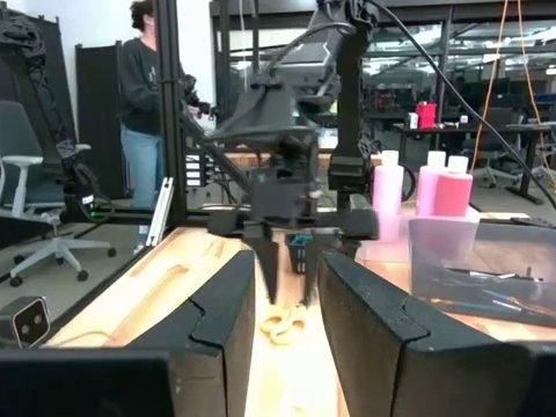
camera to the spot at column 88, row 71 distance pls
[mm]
3585 mm

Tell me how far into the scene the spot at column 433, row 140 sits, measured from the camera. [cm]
387.0 cm

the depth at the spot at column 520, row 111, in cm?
424.7 cm

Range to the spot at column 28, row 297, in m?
0.397 m

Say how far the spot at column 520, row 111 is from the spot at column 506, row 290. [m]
4.610 m

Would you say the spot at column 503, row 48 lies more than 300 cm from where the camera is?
yes

